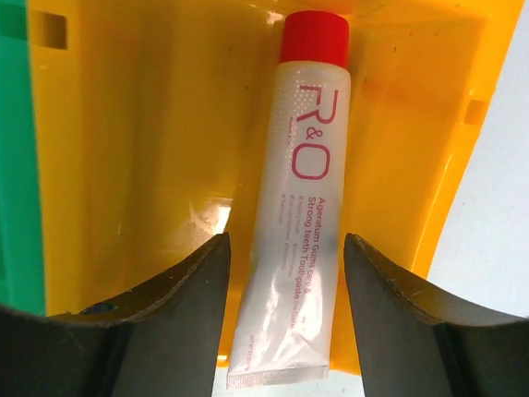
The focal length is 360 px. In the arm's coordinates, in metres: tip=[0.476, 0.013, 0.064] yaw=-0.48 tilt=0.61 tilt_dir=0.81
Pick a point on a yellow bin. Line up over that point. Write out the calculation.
Yellow bin: at (152, 66)
Where the gripper would land: (286, 241)
Gap right in the image: about -0.051 m
Gap up in the image: about 0.070 m
Image right, in the arm's axes = (cos(yaw), sin(yaw)) = (cos(-0.48), sin(-0.48)) = (0.887, -0.462)
Image up, in the arm's axes = (-sin(yaw), cos(yaw)) = (0.462, 0.887)
Move = gap right * image right + gap up * image up = -0.051 * (0.887, -0.462) + 0.070 * (0.462, 0.887) = (-0.013, 0.086) m
Goal = tip + move = (0.476, 0.013) + (-0.013, 0.086) = (0.463, 0.099) m
Distance to move = sqrt((-0.013)^2 + 0.086^2) = 0.087 m
Lined up before moving (within 0.02 m)? 0.087 >= 0.02, so no
